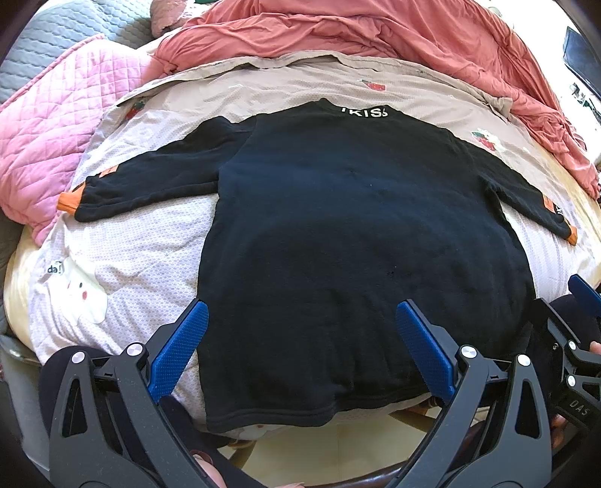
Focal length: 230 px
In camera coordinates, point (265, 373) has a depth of 169 millimetres.
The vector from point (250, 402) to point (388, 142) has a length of 374 millimetres.
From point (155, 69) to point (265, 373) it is 840 millimetres.
